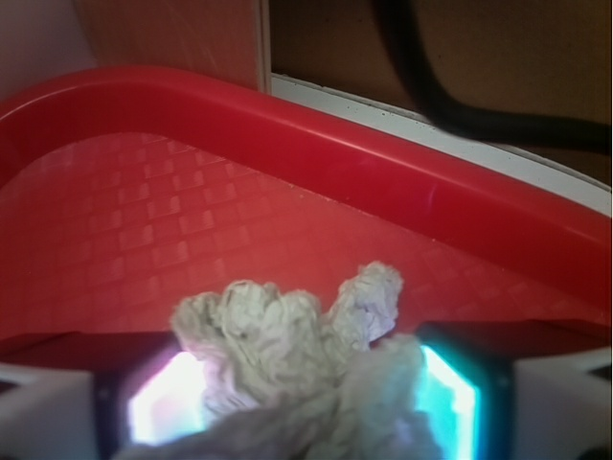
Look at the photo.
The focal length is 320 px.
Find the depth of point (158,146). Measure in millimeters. Close to 109 millimeters.
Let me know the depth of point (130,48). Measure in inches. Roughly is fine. 4 inches from the camera.
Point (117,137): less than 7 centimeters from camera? Nope.
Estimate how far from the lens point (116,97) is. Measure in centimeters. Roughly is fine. 10 centimeters from the camera.
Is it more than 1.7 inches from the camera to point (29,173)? Yep.
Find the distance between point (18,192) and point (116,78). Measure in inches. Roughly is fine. Close to 2 inches.
